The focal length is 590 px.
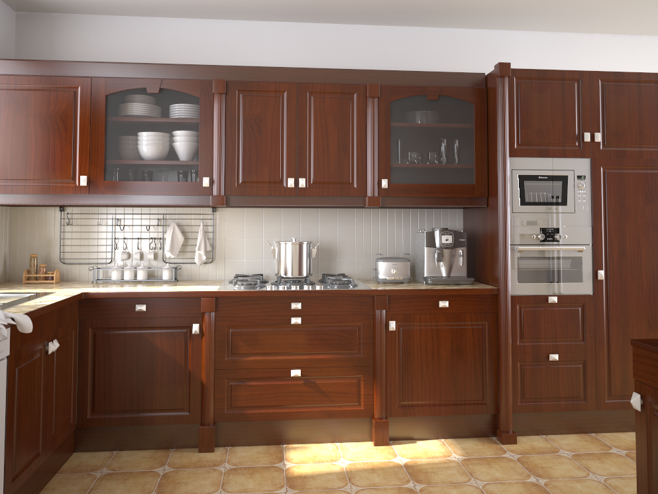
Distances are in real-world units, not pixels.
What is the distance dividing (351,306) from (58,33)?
243cm

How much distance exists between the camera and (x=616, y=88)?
326 centimetres

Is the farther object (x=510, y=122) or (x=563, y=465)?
(x=510, y=122)

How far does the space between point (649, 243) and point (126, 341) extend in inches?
114

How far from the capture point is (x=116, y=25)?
3.53 m

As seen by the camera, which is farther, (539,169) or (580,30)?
(580,30)

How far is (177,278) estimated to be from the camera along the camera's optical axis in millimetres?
3625

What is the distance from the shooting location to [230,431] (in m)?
3.14

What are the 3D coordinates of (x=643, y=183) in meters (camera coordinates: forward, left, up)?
(3.29, -1.78, 0.36)

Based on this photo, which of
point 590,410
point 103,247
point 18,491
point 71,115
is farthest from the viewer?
point 103,247

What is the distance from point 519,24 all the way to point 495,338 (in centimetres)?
200

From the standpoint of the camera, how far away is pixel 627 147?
3.29m

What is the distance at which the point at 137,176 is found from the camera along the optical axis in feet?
10.3

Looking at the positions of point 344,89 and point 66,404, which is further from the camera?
point 344,89

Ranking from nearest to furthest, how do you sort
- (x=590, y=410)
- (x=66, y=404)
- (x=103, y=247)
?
(x=66, y=404)
(x=590, y=410)
(x=103, y=247)

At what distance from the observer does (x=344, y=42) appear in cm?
367

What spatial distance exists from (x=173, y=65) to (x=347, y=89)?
0.97m

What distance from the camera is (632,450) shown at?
10.2 feet

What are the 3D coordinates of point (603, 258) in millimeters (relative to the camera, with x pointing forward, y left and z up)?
(3296, -1541, -65)

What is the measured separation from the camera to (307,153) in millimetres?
3220

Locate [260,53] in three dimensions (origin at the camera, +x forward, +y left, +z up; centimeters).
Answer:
(362, 44, 122)

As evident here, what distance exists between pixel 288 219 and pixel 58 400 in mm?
1606

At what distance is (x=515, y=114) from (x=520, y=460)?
180cm
